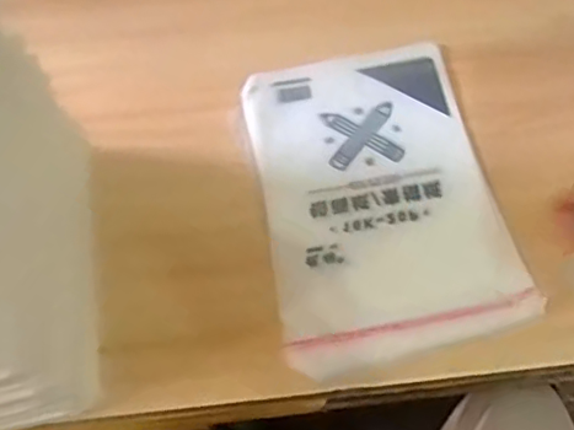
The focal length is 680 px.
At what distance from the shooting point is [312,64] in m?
0.722

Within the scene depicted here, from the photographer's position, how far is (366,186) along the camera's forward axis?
2.095 feet

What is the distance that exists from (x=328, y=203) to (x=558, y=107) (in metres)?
0.252

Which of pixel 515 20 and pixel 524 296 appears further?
pixel 515 20

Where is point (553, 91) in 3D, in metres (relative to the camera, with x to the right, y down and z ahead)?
(0.272, -0.125, 0.664)

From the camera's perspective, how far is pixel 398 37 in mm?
751

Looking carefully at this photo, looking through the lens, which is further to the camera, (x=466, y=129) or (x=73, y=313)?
(x=466, y=129)

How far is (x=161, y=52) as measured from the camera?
30.32 inches

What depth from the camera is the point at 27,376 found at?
44.7cm

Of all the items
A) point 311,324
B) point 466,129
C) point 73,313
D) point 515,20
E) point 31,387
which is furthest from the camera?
point 515,20

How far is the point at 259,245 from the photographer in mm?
629

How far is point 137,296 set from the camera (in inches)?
24.19

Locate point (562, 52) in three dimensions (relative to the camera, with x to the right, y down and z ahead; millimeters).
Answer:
(294, -174, 693)

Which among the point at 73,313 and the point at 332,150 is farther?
the point at 332,150

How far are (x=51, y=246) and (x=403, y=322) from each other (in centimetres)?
27.8

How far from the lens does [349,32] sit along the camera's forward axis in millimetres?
759

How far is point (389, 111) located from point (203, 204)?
20.4cm

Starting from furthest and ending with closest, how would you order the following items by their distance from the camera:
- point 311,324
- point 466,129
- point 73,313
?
1. point 466,129
2. point 311,324
3. point 73,313

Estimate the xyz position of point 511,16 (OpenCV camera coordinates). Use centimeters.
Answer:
(25.2, -22.3, 73.1)

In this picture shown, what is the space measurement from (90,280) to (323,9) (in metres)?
0.394

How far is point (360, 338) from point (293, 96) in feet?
0.878

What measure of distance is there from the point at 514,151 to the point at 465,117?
0.061 meters

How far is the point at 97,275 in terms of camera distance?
0.613 meters
